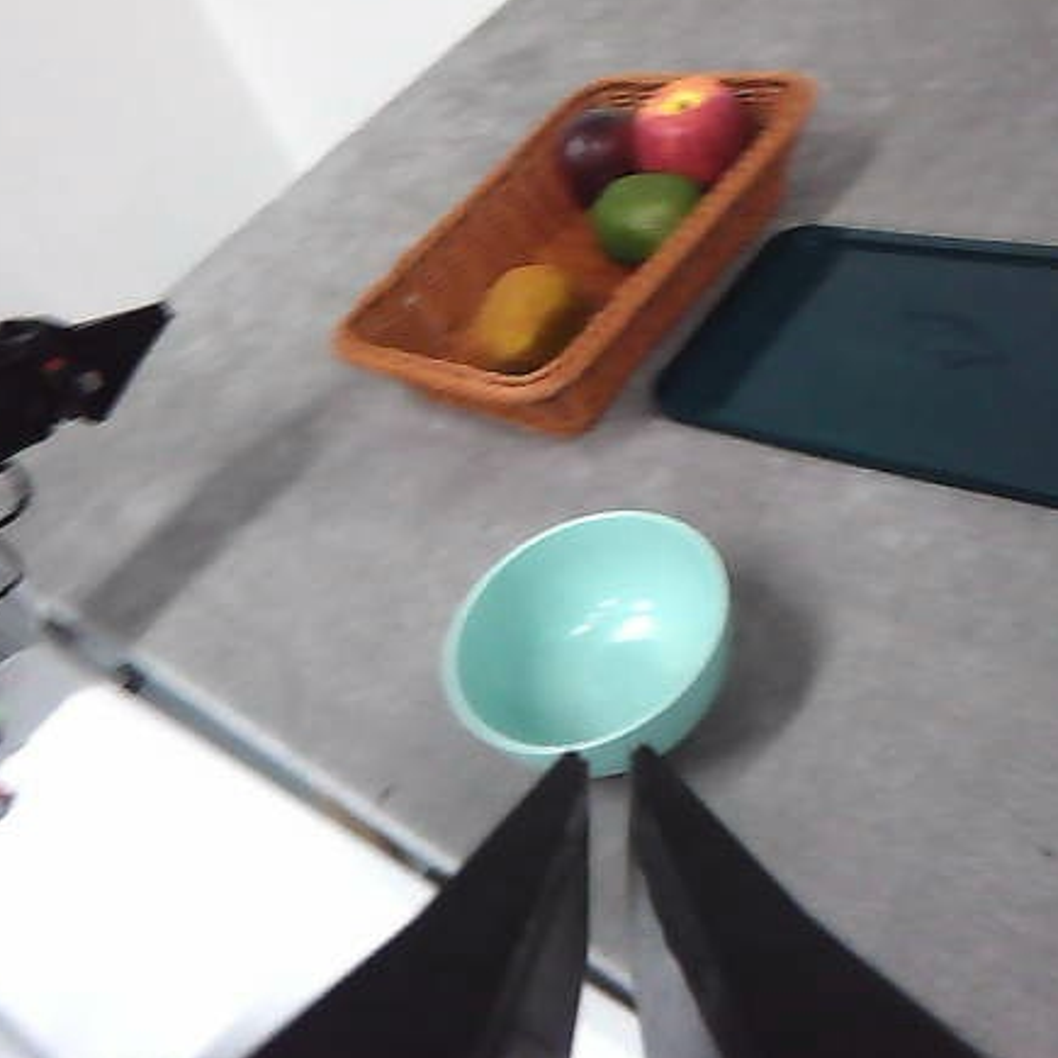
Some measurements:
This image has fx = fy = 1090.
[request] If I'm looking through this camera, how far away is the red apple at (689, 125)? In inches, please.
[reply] 25.6 in
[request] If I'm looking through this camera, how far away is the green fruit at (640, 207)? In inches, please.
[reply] 25.1 in
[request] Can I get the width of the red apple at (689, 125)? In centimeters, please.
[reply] 6.9 cm
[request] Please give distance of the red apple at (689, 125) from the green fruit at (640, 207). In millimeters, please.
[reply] 60 mm
